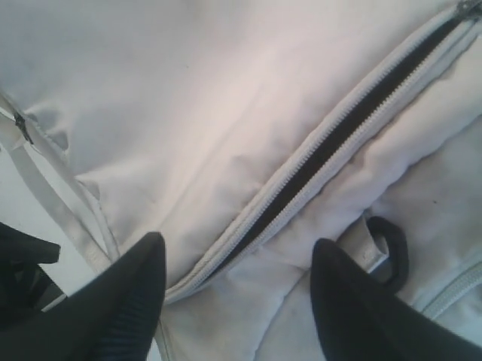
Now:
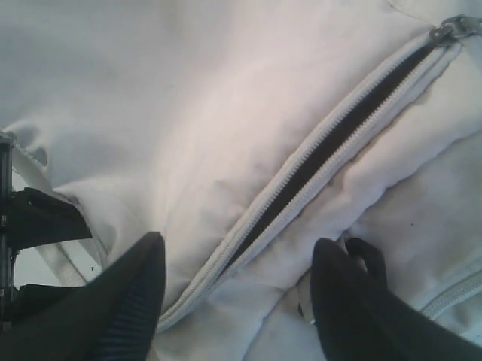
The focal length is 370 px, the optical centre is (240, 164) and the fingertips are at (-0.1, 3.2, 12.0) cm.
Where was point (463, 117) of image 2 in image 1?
out of view
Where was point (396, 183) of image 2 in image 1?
[419, 160]
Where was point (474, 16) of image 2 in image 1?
out of view
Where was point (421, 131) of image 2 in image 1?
[446, 106]
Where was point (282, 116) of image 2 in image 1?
[302, 93]
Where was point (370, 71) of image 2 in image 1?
[395, 45]
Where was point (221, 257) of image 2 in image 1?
[236, 231]
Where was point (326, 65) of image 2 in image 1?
[349, 40]
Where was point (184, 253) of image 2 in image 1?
[198, 226]
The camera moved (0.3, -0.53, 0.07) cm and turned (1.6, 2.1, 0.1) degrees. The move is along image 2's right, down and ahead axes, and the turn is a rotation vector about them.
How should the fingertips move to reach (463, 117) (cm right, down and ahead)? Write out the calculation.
Match in image 1: out of view, so can't triangulate
Estimated depth ≈ 13.5 cm
Right of the camera = (x − centre x) × depth / focal length = (463 − 240) × 13.5 / 370 = 8.1 cm
Down from the camera = (y − centre y) × depth / focal length = (117 − 164) × 13.5 / 370 = -1.7 cm
Offset = (right, down, depth) − fingertips = (8.1, -1.7, 13.5) − (-0.1, 3.2, 12.0) = (8.2, -4.9, 1.5) cm
Would closing now pinch that exact spot? no
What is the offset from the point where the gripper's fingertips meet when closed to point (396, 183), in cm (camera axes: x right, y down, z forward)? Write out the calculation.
Match in image 1: (419, 160)
Lens distortion: small
Without the rotation = (419, 160) rotated by (-1.6, -2.1, -0.1) degrees = (403, 170)
Disparity in y = 170 − 183 = -13 px
Pixels from centre = 170 − 164 = 6 px
Depth = (focal length × move down − pixels from centre × move ahead) / disparity = (370 × (-0.53) − 6 × 0.07) / (-13) = (-196.1 − 0.42) / (-13) = -196.52 / (-13) = 15.1 cm
Right of the camera = (x − centre x) × depth / focal length = (396 − 240) × 15.1 / 370 = 6.4 cm
Down from the camera = (y − centre y) × depth / focal length = (183 − 164) × 15.1 / 370 = 0.8 cm
Offset = (right, down, depth) − fingertips = (6.4, 0.8, 15.1) − (-0.1, 3.2, 12.0) = (6.5, -2.4, 3.1) cm
Would closing now pinch that exact spot? no
